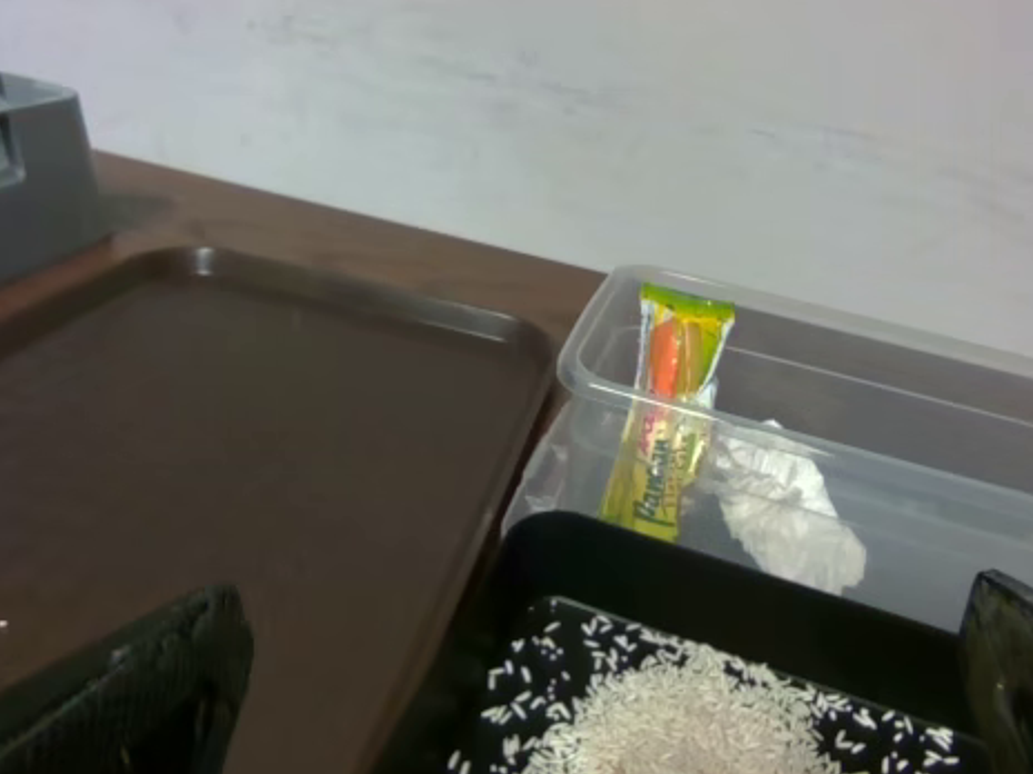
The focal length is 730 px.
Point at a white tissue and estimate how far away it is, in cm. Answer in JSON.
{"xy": [782, 517], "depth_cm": 32.8}
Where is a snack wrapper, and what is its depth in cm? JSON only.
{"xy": [689, 321], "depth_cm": 35.0}
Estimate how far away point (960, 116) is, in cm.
50.2
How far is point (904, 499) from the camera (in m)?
0.323
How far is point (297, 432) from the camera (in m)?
0.375
